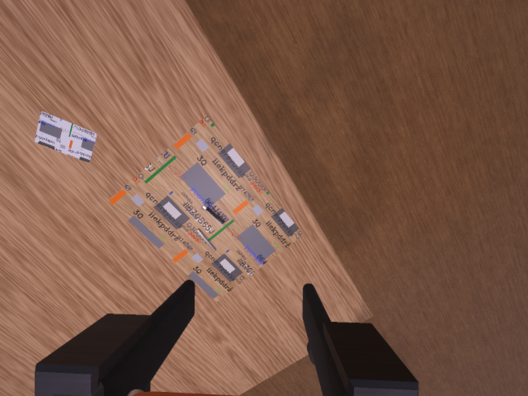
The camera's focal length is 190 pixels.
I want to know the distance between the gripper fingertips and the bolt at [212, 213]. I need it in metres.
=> Distance is 0.270 m.
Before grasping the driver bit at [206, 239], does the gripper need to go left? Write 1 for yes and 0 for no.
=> 1
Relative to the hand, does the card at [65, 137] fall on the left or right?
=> Left, as far as I can tell.
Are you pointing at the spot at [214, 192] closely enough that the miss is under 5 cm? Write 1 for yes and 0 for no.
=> 0
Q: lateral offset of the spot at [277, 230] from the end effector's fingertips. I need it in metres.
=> Just about 0.027 m to the right.
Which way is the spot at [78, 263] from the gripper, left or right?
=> From what I can see, left.
